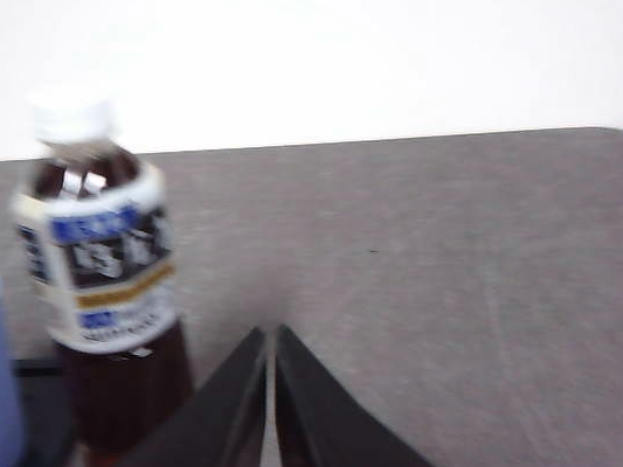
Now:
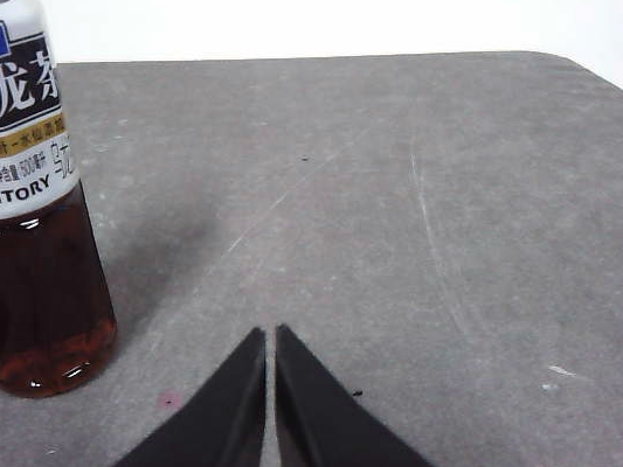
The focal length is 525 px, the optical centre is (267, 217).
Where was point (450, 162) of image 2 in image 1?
[518, 255]
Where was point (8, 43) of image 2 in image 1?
[134, 216]
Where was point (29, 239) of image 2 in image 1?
[140, 363]
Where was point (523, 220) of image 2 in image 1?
[594, 320]
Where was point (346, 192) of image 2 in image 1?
[414, 287]
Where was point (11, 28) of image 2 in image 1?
[141, 205]
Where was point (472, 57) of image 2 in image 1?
[539, 135]
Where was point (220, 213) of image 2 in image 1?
[294, 308]
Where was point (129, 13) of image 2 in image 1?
[209, 108]
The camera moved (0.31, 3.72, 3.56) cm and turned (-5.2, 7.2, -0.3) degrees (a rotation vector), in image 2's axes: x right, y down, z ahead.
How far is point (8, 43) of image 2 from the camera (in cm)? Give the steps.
In image 1: (134, 216)
Lens distortion: small
With the camera's turn undone = (134, 216) rotated by (5.2, -7.2, 0.3) degrees = (60, 166)
Shift in y = 166 - 43 = 123 px
Pixels from centre = 166 - 217 = -51 px
Depth = (focal length * move down - pixels from centre * move ahead) / shift = (525 * 3.72 - (-51) * 3.56) / 123 = (1953 - (-181.56)) / 123 = 2134.56 / 123 = 17.4 cm
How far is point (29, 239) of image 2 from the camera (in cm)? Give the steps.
In image 1: (140, 363)
Lens distortion: small
With the camera's turn undone = (140, 363) rotated by (5.2, -7.2, 0.3) degrees = (70, 317)
Shift in y = 317 - 239 = 78 px
Pixels from centre = 317 - 217 = 100 px
Depth = (focal length * move down - pixels from centre * move ahead) / shift = (525 * 3.72 - 100 * 3.56) / 78 = (1953 - 356) / 78 = 1597 / 78 = 20.5 cm
